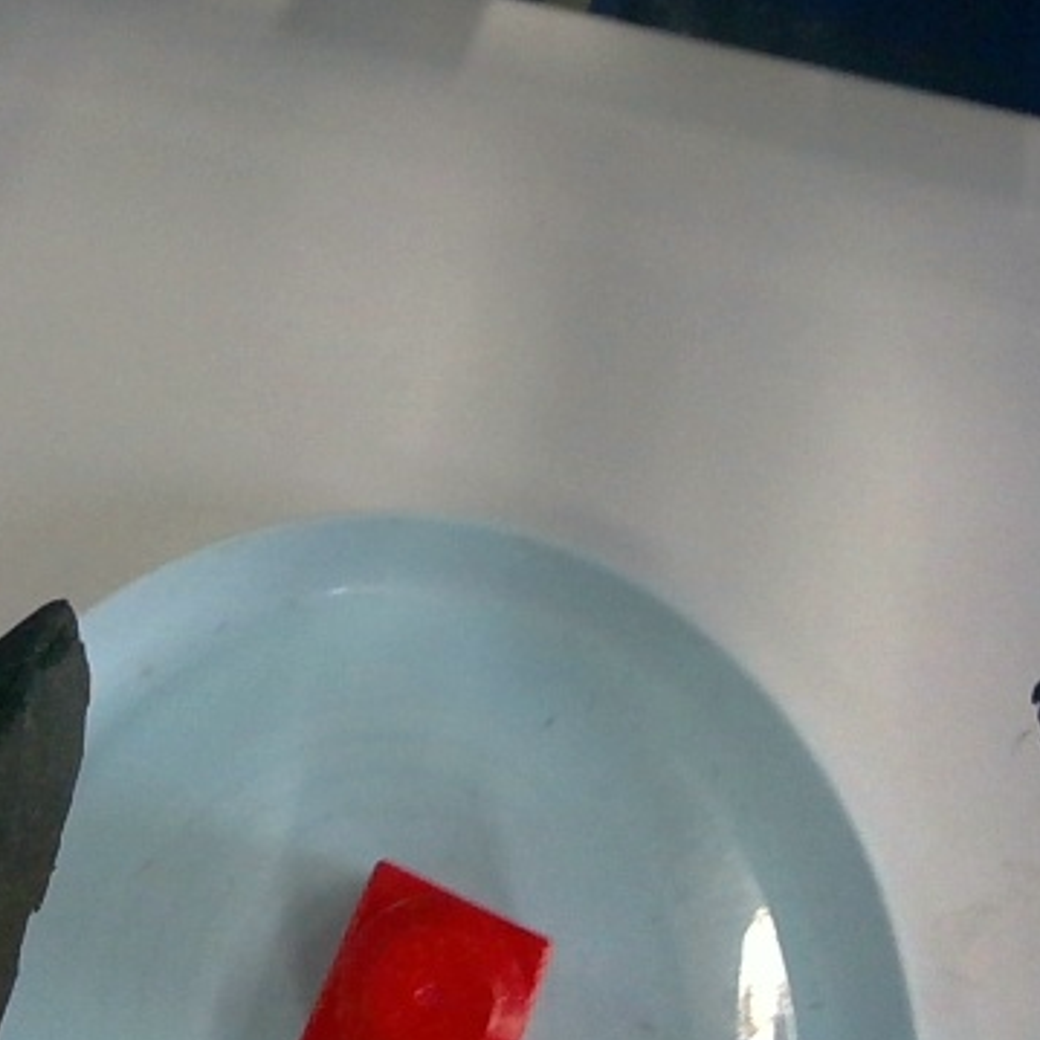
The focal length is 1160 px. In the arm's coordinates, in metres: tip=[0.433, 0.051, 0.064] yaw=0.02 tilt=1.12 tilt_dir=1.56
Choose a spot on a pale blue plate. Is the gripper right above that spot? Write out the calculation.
Pale blue plate: at (331, 696)
Where the gripper would land: (463, 919)
Offset right in the picture ≈ -0.028 m
Offset up in the picture ≈ 0.041 m
Picture right, in the arm's axes = (cos(yaw), sin(yaw)) = (cos(0.02), sin(0.02)) = (1.000, 0.020)
Picture up, in the arm's axes = (-sin(yaw), cos(yaw)) = (-0.020, 1.000)
Move = offset right × picture right + offset up × picture up = -0.028 × (1.000, 0.020) + 0.041 × (-0.020, 1.000) = (-0.029, 0.040) m
Goal = tip + move = (0.433, 0.051) + (-0.029, 0.040) = (0.404, 0.091) m
Length of the move = √((-0.029)² + 0.040²) = 0.049 m
Lined up (within 0.02 m)? 0.049 ≥ 0.02, so no
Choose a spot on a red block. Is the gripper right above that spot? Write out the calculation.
Red block: at (433, 977)
Where the gripper would land: (463, 919)
Offset right in the picture ≈ -0.007 m
Offset up in the picture ≈ -0.017 m
Picture right, in the arm's axes = (cos(yaw), sin(yaw)) = (cos(0.02), sin(0.02)) = (1.000, 0.020)
Picture up, in the arm's axes = (-sin(yaw), cos(yaw)) = (-0.020, 1.000)
Move = offset right × picture right + offset up × picture up = -0.007 × (1.000, 0.020) + (-0.017) × (-0.020, 1.000) = (-0.007, -0.017) m
Goal = tip + move = (0.433, 0.051) + (-0.007, -0.017) = (0.426, 0.034) m
Length of the move = √((-0.007)² + (-0.017)²) = 0.018 m
Lined up (within 0.02 m)? 0.018 < 0.02, so yes
